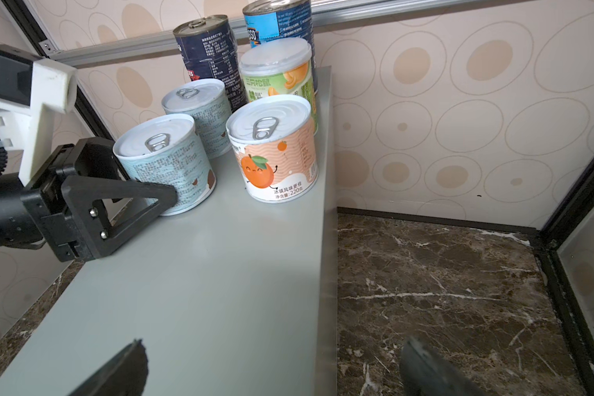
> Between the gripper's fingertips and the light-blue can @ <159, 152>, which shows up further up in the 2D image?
The light-blue can @ <159, 152>
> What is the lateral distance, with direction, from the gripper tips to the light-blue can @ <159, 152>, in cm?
Left: 9.4cm
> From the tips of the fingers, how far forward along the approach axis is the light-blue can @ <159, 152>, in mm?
152mm
